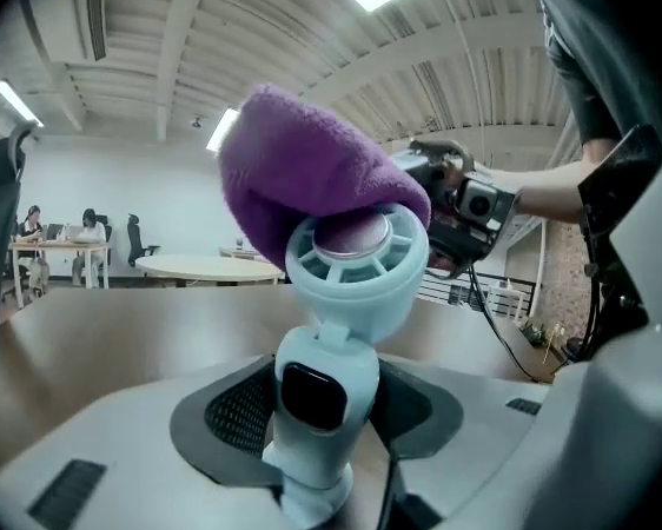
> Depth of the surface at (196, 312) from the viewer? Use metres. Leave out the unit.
0.292
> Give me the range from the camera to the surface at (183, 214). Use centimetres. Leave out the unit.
257.9
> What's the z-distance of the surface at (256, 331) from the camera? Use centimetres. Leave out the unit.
28.2
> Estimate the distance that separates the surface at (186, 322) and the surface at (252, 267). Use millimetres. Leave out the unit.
796
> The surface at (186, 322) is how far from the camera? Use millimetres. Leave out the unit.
248
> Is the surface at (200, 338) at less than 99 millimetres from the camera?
no
